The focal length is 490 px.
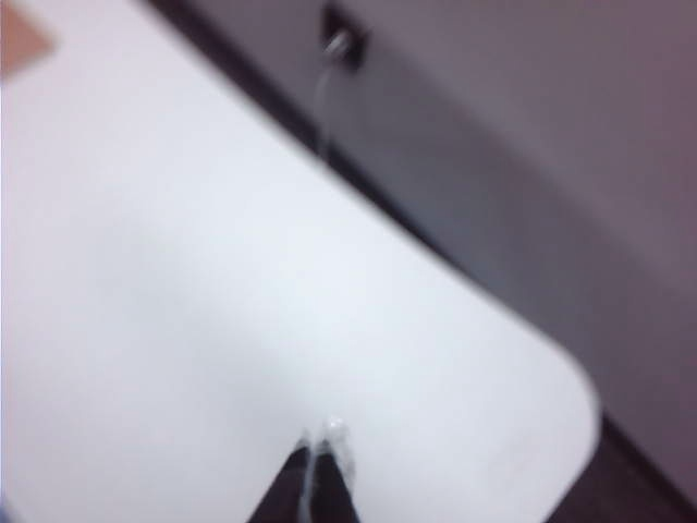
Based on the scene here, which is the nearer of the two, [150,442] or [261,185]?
[150,442]

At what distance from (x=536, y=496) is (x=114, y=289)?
290 millimetres

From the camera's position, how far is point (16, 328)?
29.1cm

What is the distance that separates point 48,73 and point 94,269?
0.513 feet

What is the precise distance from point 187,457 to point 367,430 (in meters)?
0.105

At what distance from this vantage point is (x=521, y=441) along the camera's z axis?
1.039ft

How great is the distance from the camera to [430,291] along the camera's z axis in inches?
13.56

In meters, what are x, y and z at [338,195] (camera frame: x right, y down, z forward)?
(-0.012, -0.047, 0.361)

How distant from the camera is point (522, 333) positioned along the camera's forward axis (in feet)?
1.129

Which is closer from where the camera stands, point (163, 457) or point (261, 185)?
point (163, 457)

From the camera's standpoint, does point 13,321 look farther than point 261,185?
No

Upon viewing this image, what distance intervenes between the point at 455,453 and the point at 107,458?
0.202m

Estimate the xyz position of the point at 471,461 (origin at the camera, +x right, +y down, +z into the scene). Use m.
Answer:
(0.072, 0.124, 0.307)

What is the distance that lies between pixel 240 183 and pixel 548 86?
0.369 meters

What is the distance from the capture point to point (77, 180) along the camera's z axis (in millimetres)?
330

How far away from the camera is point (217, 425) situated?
0.291m

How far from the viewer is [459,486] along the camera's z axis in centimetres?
30.1

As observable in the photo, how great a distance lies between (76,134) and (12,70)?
0.071 meters

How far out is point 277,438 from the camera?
0.964ft

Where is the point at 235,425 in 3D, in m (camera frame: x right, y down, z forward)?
(-0.070, 0.098, 0.293)

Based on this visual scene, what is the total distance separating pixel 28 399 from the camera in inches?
10.96
